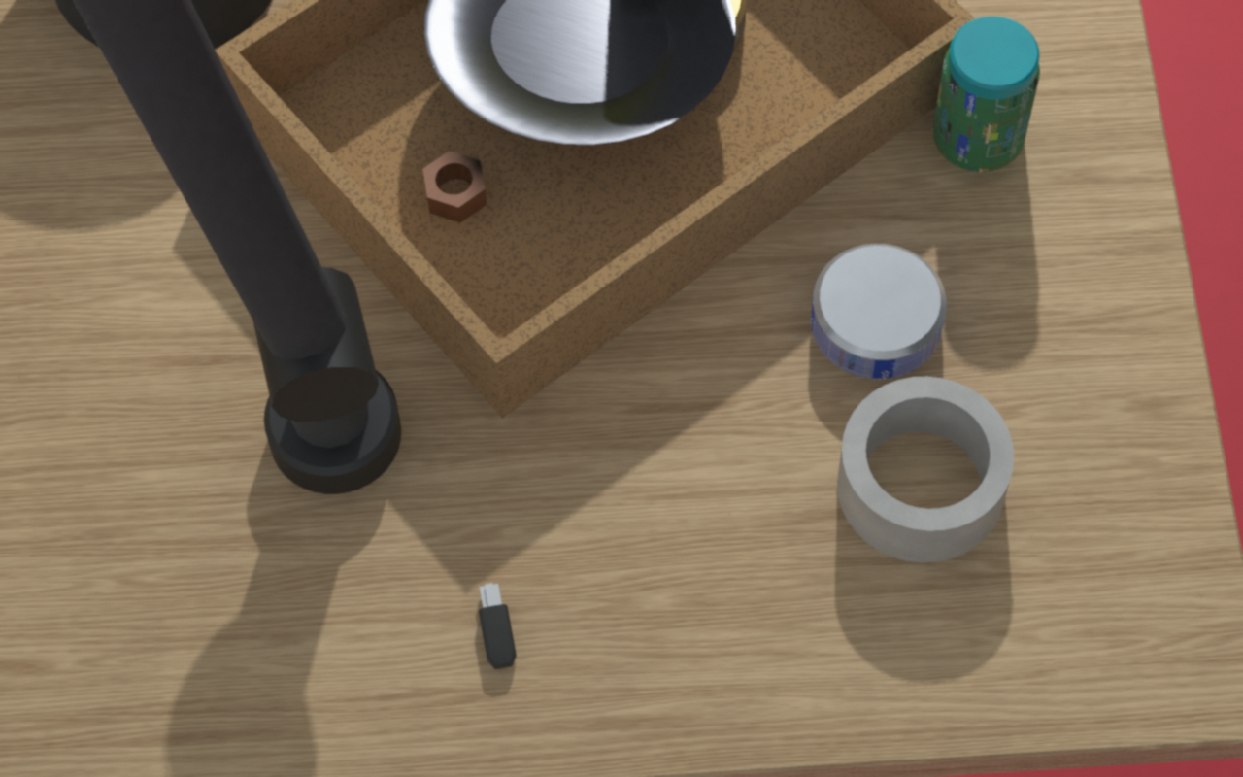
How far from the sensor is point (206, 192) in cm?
135.7

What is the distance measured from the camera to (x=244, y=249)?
4.626ft

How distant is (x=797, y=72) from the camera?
179.9 centimetres

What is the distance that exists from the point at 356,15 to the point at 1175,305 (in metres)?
0.579

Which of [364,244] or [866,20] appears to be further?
[866,20]

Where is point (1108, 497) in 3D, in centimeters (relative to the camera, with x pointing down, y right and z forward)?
(6.8, 30.5, 165.2)

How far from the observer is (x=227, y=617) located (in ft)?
5.319

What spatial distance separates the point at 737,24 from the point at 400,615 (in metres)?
0.468

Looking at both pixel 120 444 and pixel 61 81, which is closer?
pixel 120 444

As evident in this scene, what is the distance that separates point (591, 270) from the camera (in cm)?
172.8

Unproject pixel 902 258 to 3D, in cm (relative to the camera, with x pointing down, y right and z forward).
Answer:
(-8.3, 18.0, 169.3)

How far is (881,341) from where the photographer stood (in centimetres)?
166.5

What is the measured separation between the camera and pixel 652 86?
1729 millimetres

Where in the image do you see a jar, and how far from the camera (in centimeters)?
(987, 93), 168.0 centimeters

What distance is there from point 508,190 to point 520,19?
0.378ft

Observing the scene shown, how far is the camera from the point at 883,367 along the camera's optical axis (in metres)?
1.673

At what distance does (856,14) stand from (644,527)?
16.31 inches

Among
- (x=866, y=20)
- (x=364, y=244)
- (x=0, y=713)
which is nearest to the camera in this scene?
(x=0, y=713)
